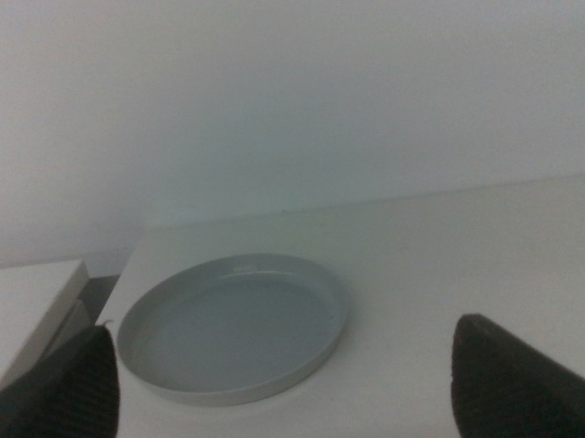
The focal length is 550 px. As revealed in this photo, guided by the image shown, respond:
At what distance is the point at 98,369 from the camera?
0.10 metres

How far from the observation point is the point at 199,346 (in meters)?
0.46

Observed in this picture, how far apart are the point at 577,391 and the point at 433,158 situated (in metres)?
0.58

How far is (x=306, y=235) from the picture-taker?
620mm

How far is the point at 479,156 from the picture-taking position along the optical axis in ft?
2.10

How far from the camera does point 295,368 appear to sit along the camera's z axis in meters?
0.40

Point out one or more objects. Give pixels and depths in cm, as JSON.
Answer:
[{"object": "grey-blue bowl", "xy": [232, 323], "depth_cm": 48.3}]

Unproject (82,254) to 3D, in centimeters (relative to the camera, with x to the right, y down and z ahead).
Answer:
(-27.1, 4.6, 70.2)

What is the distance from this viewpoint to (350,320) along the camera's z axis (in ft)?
1.53

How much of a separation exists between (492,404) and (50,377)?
0.254ft

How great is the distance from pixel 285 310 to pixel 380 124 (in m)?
0.26

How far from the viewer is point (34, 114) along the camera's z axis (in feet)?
2.04

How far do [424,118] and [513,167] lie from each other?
121 mm

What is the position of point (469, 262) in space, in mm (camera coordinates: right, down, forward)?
(165, 40, 526)

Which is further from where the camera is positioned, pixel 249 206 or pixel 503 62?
pixel 249 206

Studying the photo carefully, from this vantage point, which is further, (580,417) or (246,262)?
(246,262)

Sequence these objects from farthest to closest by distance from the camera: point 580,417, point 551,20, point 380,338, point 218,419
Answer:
1. point 551,20
2. point 380,338
3. point 218,419
4. point 580,417

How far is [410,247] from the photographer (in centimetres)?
56.3
